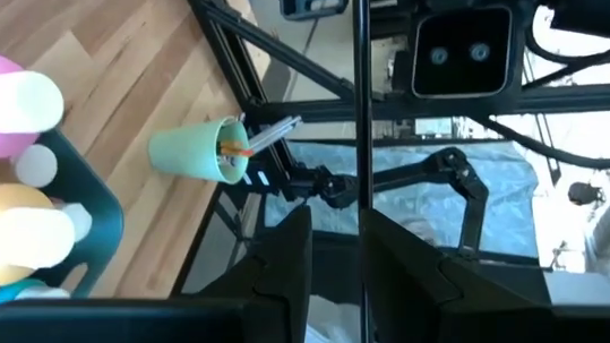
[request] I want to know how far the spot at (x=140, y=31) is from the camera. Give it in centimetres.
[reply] Approximately 44.4 cm.
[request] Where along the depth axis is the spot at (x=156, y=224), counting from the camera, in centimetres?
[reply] Approximately 47.7 cm.
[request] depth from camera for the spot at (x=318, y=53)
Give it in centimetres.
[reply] Approximately 382.8 cm.
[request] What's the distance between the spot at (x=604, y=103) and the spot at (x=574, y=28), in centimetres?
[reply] Approximately 41.3 cm.
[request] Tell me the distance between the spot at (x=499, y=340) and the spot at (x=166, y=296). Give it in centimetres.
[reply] Approximately 52.7 cm.
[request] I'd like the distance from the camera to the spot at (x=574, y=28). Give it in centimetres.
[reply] Approximately 20.2 cm.
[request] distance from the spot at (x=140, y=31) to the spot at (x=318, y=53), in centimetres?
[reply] Approximately 356.5 cm.
